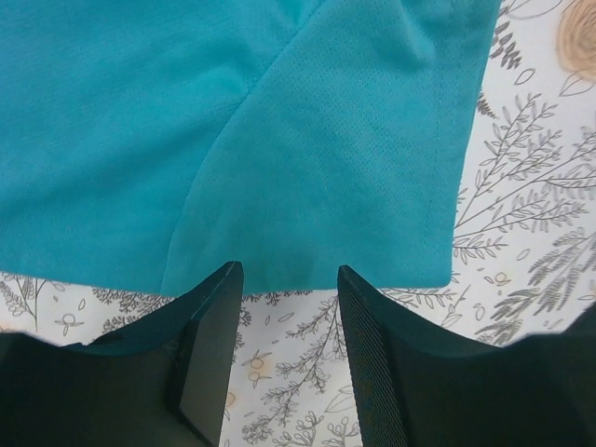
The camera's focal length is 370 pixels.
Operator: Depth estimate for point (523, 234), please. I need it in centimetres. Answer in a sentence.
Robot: Point (523, 234) is at a depth of 18.7 cm.
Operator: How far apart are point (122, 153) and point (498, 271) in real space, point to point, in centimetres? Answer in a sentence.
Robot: Taking depth into account, point (122, 153) and point (498, 271) are 19.3 cm apart.
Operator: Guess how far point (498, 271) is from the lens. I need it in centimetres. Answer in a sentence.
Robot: From where the picture was taken, point (498, 271) is about 19.4 cm away.
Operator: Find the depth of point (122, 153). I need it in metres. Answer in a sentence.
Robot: Point (122, 153) has a depth from the camera of 0.146 m.
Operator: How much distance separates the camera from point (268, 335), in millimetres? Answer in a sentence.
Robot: The estimated depth of point (268, 335) from the camera is 192 mm.
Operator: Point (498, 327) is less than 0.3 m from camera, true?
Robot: yes
